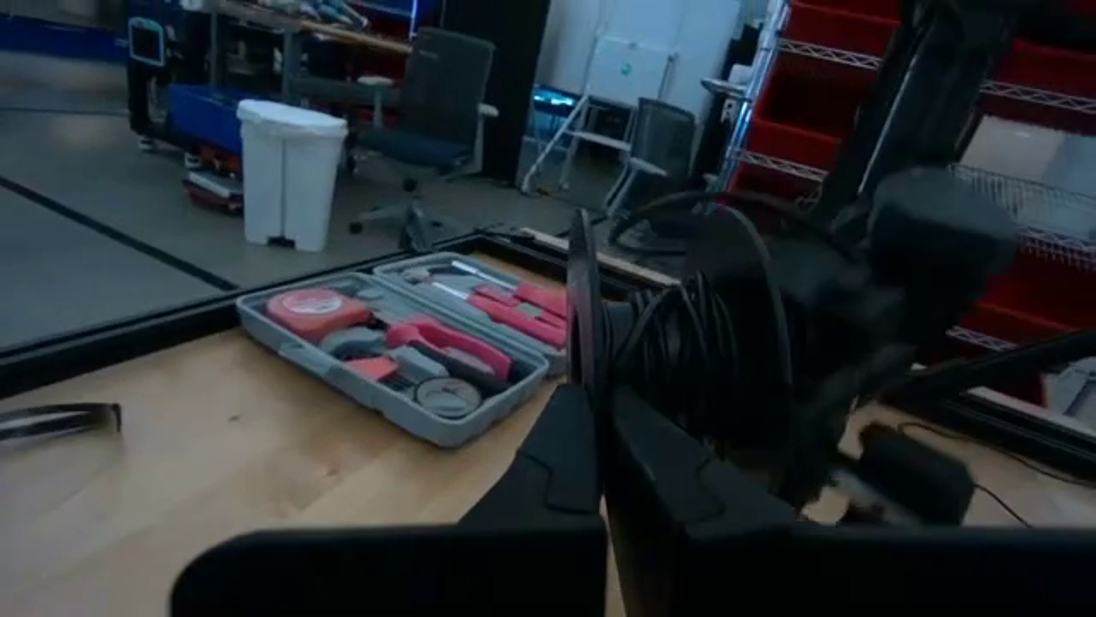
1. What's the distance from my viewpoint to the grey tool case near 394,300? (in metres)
approx. 0.46 m
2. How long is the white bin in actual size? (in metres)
approx. 0.58 m
